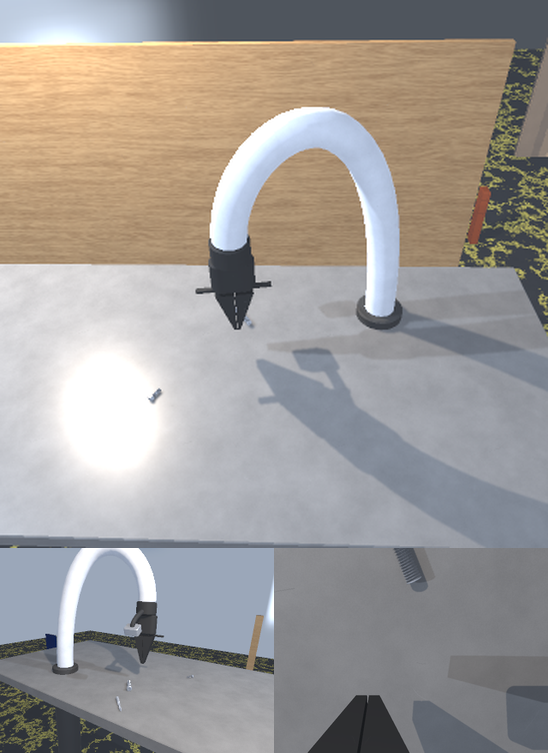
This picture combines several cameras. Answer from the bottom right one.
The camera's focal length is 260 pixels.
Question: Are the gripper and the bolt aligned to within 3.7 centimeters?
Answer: No

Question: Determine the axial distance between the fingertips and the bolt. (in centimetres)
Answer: The fingertips would draw level with the bolt after a forward move of 4.9 centimeters.

